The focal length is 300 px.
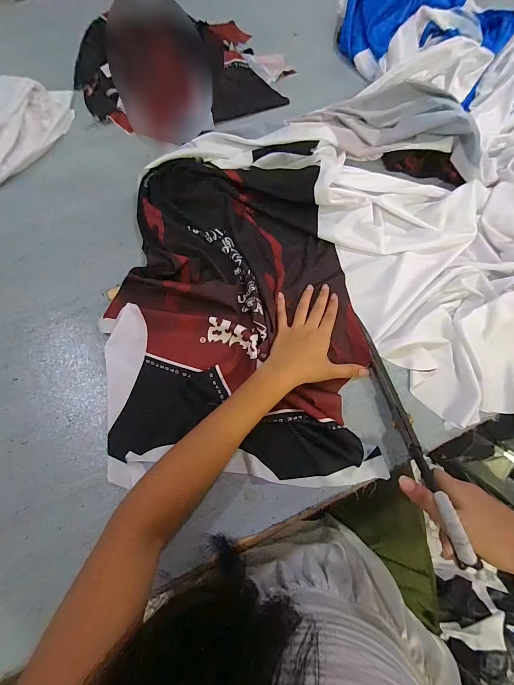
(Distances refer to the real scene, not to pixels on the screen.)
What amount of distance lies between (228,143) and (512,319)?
1.710ft

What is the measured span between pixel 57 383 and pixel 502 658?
1240 millimetres

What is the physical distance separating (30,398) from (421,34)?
934 millimetres

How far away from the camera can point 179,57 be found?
2.014 ft

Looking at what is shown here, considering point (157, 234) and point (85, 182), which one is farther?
point (85, 182)

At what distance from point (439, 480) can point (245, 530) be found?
0.217 meters

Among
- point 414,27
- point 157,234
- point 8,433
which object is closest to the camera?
point 8,433

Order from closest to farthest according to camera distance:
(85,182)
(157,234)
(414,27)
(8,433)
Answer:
(8,433) → (157,234) → (85,182) → (414,27)

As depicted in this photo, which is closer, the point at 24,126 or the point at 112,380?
the point at 112,380

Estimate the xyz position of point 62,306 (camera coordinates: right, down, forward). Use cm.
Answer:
(-27.8, -5.1, 42.8)

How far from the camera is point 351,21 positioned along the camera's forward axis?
63.4cm

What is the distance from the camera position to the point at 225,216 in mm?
484

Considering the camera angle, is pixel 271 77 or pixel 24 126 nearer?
pixel 24 126

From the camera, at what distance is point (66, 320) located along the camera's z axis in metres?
0.420

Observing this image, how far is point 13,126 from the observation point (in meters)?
0.515

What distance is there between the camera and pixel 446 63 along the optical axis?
53.3 cm

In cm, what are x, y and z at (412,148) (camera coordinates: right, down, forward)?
(26.9, -33.7, 51.8)

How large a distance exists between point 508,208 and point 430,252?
5.61 inches

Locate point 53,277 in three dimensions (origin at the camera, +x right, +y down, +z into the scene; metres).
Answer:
(-0.301, -0.096, 0.440)

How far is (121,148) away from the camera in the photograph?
534 millimetres

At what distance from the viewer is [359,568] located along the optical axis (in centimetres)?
40.8

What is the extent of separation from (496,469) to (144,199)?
42.17 inches

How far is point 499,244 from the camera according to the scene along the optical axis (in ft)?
1.521
